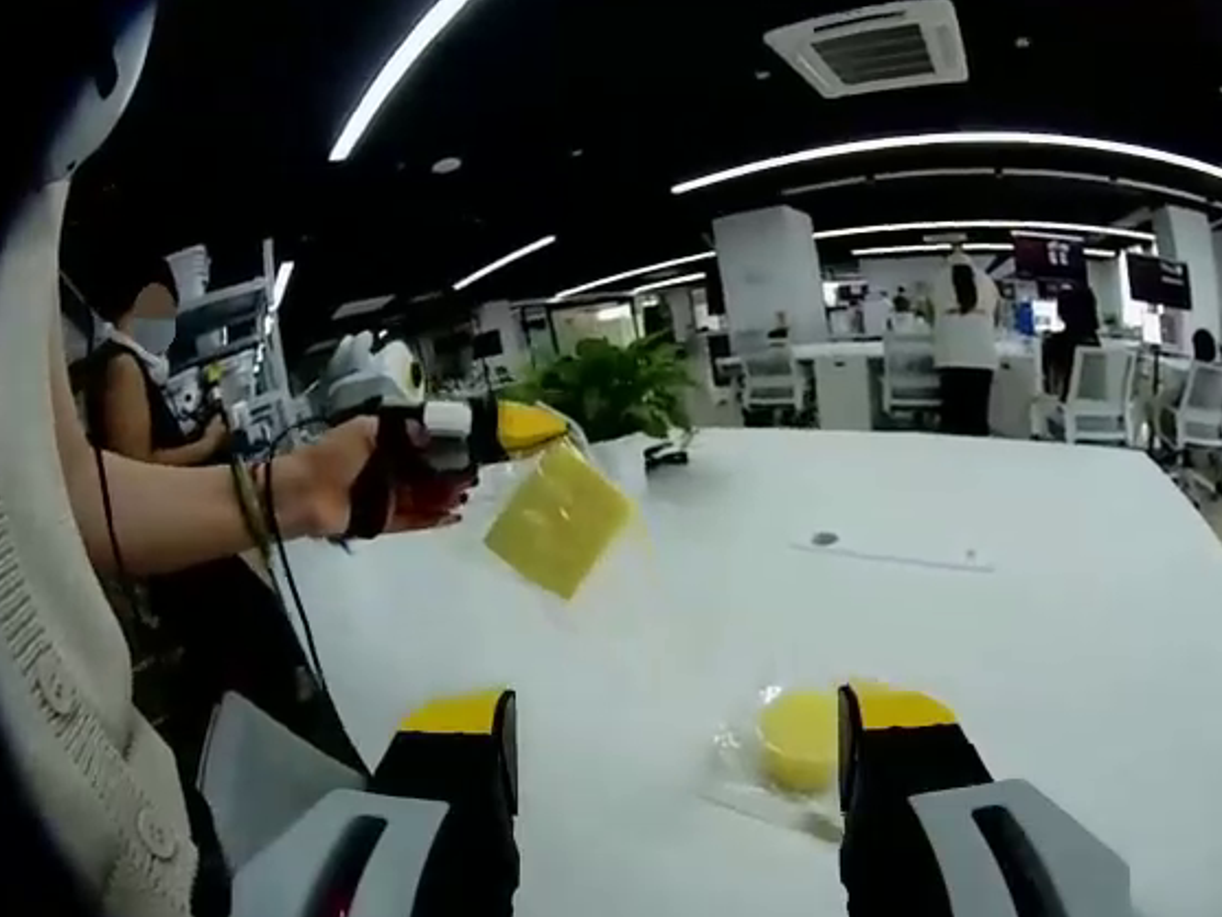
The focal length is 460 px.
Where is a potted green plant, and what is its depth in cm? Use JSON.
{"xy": [613, 389], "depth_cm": 82.3}
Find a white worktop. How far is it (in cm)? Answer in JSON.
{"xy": [1027, 628], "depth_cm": 36.5}
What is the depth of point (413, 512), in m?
0.300
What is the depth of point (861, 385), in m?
3.062
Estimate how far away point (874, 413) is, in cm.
316.0
